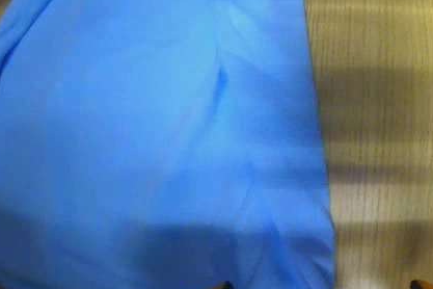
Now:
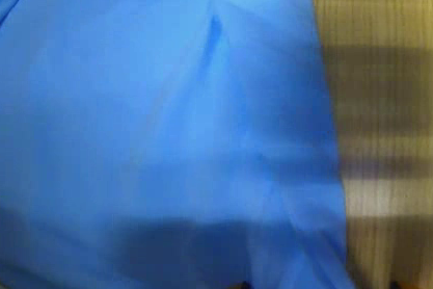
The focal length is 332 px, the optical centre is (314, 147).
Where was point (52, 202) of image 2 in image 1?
[62, 206]
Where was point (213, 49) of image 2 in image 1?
[215, 71]
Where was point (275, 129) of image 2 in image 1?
[268, 144]
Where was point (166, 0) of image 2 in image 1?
[173, 22]
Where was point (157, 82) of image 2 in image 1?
[163, 100]
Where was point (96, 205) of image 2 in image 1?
[103, 211]
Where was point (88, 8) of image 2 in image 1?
[100, 26]
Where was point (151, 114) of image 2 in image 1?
[157, 129]
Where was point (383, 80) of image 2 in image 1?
[371, 102]
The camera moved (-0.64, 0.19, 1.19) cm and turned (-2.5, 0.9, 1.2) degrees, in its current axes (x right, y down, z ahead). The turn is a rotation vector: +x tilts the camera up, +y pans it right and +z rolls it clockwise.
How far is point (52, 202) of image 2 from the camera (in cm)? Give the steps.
Same point in image 1: (62, 206)
Lens distortion: too large to triangulate
Depth: about 13.1 cm
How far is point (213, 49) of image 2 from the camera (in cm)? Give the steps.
Same point in image 1: (215, 71)
Lens distortion: too large to triangulate
Depth: about 13.5 cm
